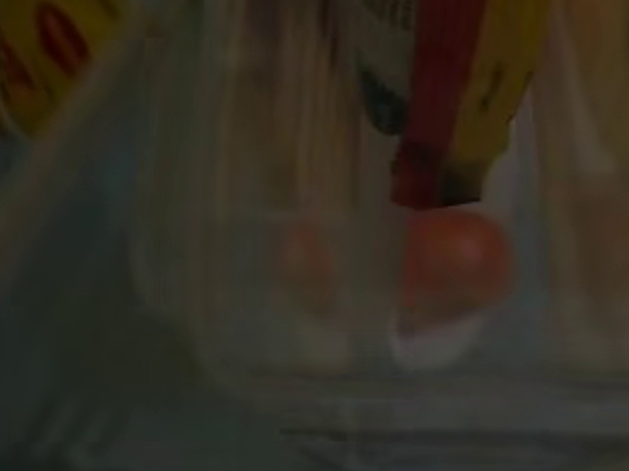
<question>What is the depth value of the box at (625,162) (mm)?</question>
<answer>Roughly 73mm.</answer>
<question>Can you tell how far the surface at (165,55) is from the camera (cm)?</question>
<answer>Roughly 7.9cm.</answer>
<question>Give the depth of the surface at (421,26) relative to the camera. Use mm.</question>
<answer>Roughly 69mm.</answer>
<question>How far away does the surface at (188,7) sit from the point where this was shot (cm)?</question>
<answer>Roughly 7.7cm.</answer>
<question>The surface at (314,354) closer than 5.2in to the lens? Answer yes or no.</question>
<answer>Yes.</answer>
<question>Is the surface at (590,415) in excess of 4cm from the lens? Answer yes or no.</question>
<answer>Yes.</answer>
